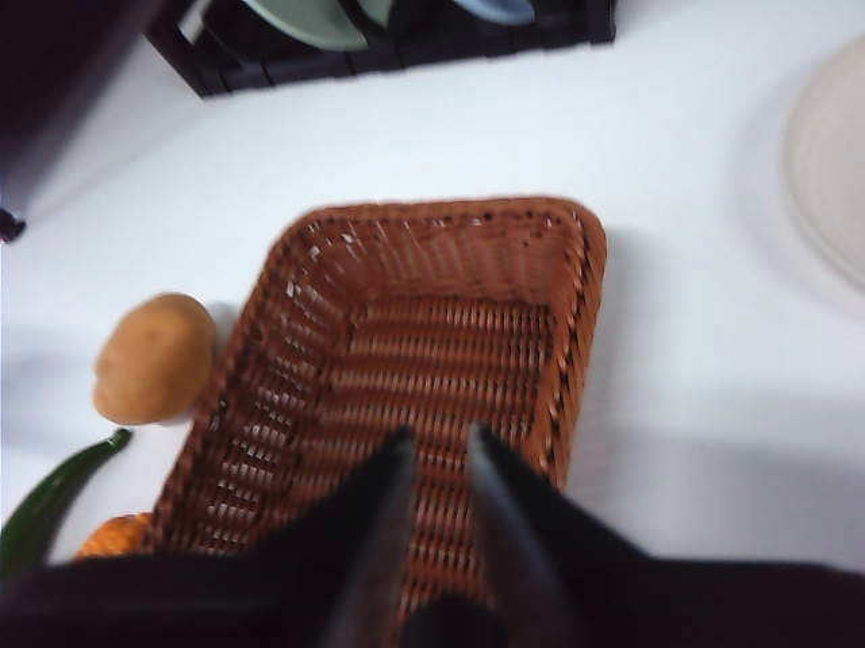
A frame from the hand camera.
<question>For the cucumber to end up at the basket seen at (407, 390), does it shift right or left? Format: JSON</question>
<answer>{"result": "right"}</answer>
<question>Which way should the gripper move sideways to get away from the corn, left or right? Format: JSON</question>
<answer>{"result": "right"}</answer>
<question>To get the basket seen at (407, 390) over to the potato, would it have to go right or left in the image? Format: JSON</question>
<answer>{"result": "left"}</answer>
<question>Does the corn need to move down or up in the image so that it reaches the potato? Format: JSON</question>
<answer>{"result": "up"}</answer>
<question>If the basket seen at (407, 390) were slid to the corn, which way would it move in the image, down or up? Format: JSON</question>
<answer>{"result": "down"}</answer>
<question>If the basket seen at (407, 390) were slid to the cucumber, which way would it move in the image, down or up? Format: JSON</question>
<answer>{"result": "down"}</answer>
